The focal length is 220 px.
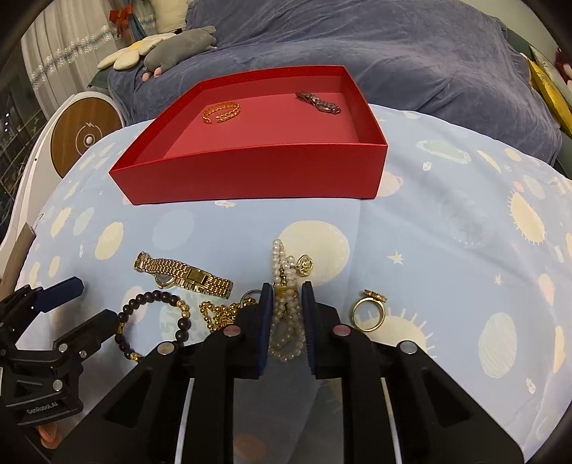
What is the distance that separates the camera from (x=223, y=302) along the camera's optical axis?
130 mm

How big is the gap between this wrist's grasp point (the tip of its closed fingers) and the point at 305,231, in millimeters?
45

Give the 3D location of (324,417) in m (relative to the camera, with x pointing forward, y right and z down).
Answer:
(0.083, 0.020, 0.098)

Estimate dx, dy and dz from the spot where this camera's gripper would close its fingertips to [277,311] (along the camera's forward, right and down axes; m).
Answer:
(-0.013, -0.006, 0.007)

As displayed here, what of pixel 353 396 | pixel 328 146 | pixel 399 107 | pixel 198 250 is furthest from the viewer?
pixel 399 107

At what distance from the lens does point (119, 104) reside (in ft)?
2.489

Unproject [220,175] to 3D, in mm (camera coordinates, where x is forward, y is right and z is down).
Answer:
(155, -49, -42)

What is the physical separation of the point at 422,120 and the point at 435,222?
17.3 cm

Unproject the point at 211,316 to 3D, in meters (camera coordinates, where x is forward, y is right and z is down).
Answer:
(0.124, -0.047, 0.053)

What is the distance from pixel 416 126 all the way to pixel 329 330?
0.848 feet

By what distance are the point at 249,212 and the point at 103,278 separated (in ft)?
0.502

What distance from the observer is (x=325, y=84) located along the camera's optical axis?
0.283 metres

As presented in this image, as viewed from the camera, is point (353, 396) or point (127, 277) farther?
point (127, 277)

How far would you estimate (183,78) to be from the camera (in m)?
0.682

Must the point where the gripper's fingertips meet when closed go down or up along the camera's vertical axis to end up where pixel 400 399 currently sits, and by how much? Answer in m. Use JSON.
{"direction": "down", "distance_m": 0.019}

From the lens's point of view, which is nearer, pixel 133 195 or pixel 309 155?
pixel 309 155

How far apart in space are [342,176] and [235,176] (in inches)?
3.05

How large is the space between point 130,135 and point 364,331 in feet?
1.632

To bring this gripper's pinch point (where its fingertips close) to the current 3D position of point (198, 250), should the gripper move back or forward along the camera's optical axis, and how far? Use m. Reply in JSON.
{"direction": "forward", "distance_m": 0.024}

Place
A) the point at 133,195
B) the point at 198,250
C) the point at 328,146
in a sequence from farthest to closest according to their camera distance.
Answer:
the point at 133,195
the point at 198,250
the point at 328,146

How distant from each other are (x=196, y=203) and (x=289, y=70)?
0.253 m

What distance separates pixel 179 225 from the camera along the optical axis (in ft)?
0.557

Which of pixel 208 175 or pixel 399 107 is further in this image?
pixel 399 107

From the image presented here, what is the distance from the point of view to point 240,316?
0.297 ft

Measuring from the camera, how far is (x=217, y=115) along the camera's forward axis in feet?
0.937

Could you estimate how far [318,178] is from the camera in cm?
15.0

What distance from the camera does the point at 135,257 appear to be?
15.7 centimetres
